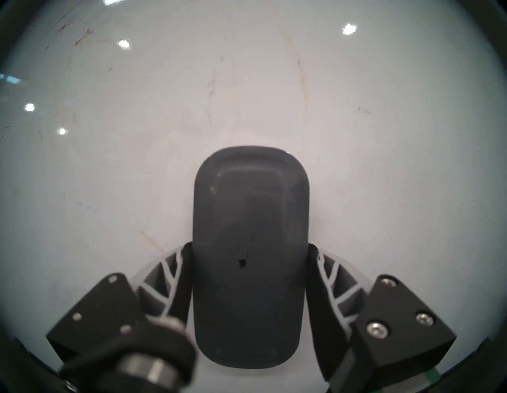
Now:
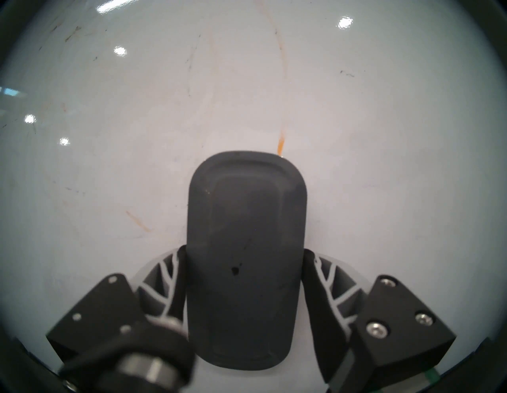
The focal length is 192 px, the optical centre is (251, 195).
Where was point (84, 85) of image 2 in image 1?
[100, 97]
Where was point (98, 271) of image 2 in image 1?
hidden
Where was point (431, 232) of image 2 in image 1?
[427, 258]
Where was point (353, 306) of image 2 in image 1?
on the gripper
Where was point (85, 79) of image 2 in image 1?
[101, 90]
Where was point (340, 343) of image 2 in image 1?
on the gripper
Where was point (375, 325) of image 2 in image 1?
on the gripper
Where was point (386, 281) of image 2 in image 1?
on the gripper
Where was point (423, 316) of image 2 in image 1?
on the gripper
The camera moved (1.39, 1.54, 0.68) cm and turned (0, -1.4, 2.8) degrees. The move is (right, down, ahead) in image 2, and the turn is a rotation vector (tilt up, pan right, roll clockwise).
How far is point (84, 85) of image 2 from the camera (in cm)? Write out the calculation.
In image 1: (100, 97)
Lens distortion: too large to triangulate
Depth ≈ 11.2 cm
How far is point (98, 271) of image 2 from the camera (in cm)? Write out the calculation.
In image 1: hidden, so can't triangulate
Depth ≈ 12.1 cm
